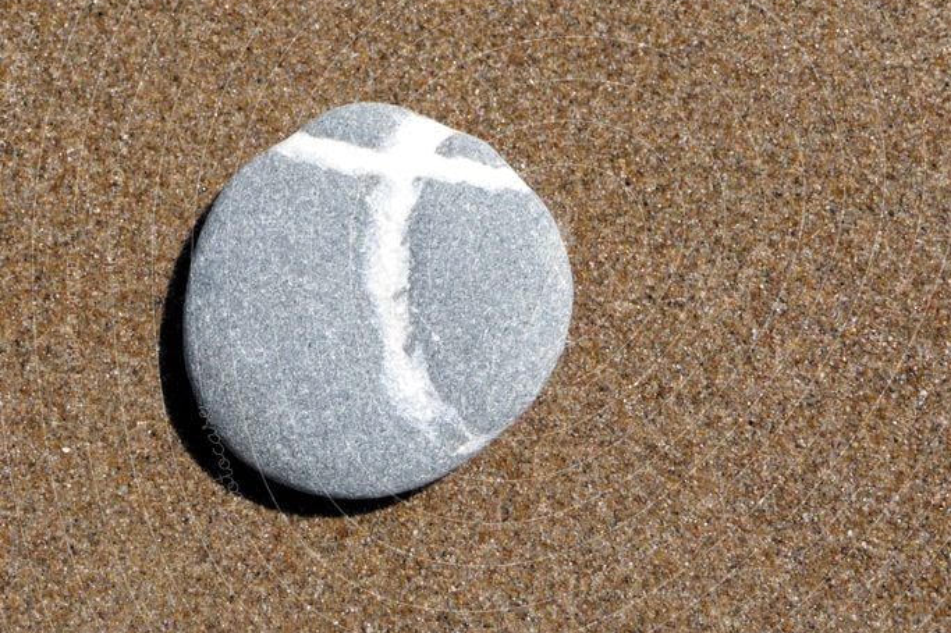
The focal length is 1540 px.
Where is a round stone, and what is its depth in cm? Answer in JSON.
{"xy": [373, 303], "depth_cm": 20.4}
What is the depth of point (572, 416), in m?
0.222
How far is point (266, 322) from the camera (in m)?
0.206
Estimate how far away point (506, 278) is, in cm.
20.5
